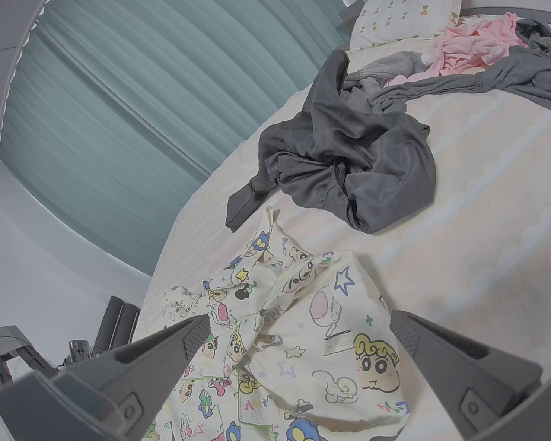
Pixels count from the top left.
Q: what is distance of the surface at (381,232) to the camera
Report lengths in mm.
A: Maybe 191 mm.
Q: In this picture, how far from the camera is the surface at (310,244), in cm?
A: Its depth is about 25.8 cm.
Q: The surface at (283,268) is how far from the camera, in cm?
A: Looks like 27.1 cm.
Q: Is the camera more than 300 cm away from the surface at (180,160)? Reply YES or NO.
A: NO.
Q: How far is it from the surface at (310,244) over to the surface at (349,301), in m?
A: That's roughly 0.112 m.
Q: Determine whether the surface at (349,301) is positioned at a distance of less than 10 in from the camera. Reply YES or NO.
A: YES.
